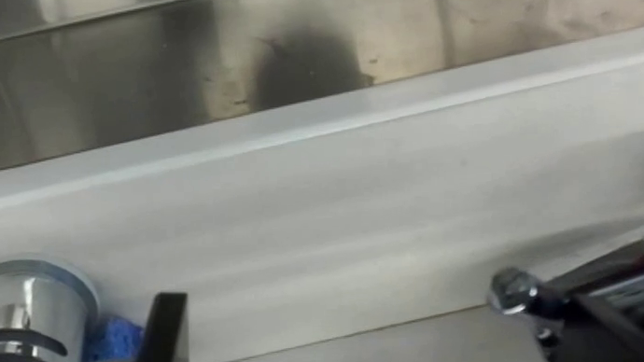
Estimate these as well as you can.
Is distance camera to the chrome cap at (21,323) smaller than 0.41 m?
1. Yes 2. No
1

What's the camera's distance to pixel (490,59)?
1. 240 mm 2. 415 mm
1

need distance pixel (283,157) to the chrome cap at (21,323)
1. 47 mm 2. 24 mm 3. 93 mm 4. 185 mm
3

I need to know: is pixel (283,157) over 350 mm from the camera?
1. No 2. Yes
1

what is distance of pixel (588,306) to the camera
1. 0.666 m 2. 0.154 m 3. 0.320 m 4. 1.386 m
2

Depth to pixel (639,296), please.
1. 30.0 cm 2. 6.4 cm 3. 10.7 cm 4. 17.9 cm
4

